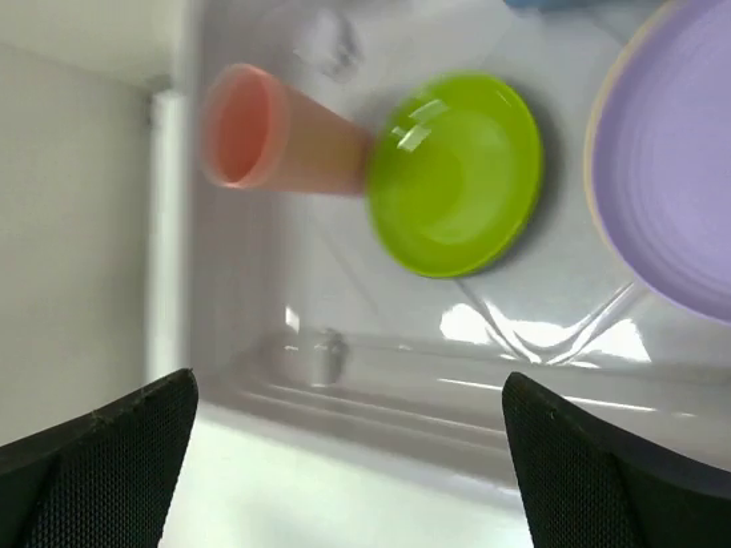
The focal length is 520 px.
[INFO] fingertips to the salmon-pink cup: 34.2 cm.
[INFO] estimated depth of the lavender plate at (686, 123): 30.9 cm.
[INFO] the lavender plate lateral offset from jaws: Right 19.4 cm.
